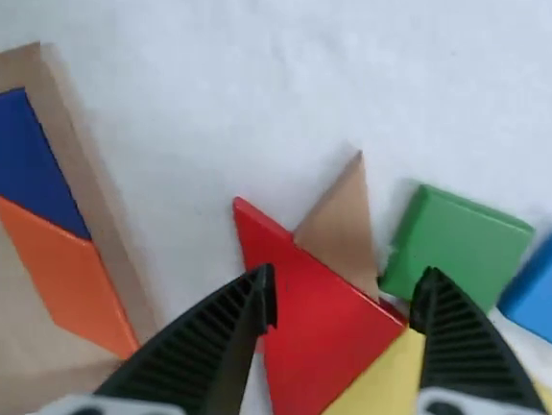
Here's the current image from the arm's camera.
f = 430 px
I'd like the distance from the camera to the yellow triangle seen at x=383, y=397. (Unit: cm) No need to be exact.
Looks like 15 centimeters.
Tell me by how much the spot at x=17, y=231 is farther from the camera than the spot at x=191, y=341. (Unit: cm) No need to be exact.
5 centimeters more distance.
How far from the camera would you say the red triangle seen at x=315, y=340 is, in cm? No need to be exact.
Around 15 centimeters.
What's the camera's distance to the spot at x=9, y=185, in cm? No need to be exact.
Maybe 14 centimeters.
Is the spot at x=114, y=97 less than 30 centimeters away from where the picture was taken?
Yes.
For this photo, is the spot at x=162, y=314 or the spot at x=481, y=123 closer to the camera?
The spot at x=481, y=123 is nearer the lens.
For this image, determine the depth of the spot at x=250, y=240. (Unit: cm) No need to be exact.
It's 14 centimeters away.
